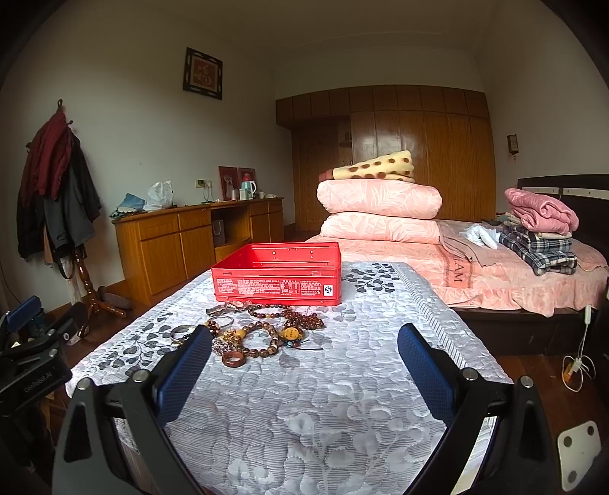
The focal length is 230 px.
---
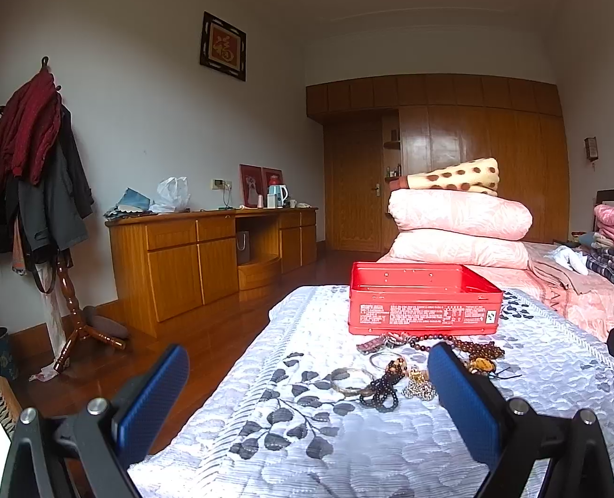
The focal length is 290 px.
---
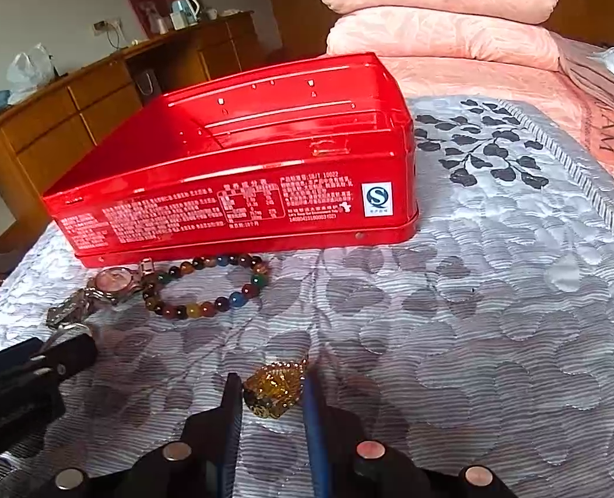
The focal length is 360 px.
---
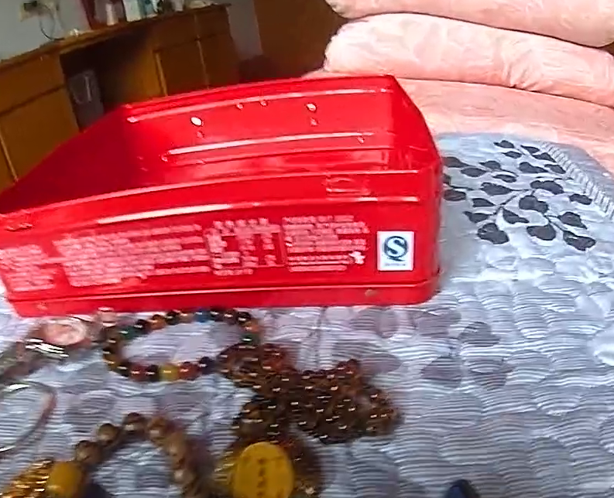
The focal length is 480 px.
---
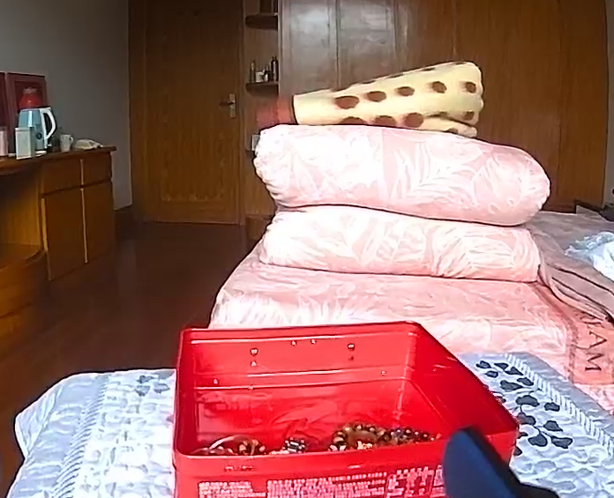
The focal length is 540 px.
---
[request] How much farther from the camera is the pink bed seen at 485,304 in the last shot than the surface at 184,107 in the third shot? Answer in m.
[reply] 0.67 m
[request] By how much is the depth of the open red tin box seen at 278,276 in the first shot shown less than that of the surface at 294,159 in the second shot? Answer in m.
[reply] 3.33 m
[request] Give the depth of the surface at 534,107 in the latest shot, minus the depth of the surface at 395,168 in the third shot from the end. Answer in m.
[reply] 3.27 m
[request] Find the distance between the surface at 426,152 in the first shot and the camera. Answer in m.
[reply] 2.92 m
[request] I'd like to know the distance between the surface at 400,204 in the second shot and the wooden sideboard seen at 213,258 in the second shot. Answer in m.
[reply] 1.26 m
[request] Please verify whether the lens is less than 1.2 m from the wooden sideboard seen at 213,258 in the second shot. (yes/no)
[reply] no
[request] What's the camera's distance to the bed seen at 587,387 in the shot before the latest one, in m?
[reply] 0.17 m
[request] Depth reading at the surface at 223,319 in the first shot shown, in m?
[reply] 0.37 m
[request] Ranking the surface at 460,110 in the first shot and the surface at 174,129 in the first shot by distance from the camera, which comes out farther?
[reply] the surface at 460,110 in the first shot
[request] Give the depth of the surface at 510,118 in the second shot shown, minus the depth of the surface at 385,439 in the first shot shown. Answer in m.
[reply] 2.59 m
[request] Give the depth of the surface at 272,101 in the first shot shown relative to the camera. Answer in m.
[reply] 3.49 m
